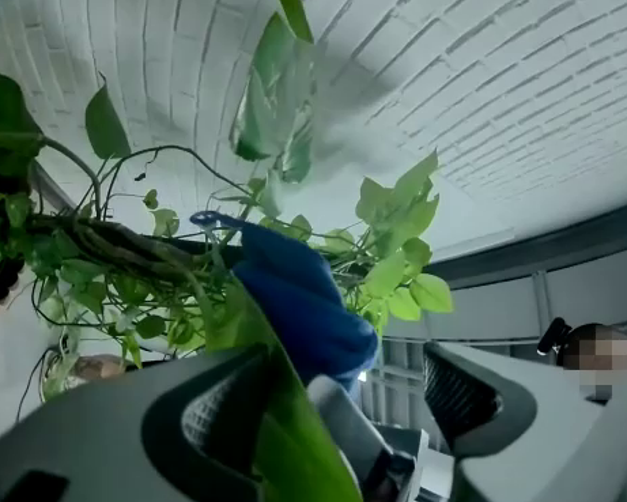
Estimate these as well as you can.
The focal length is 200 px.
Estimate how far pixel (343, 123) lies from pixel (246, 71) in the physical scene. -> 262 millimeters.
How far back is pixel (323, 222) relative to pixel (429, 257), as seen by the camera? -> 589 millimeters.
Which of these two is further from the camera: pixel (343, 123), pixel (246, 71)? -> Pixel (343, 123).
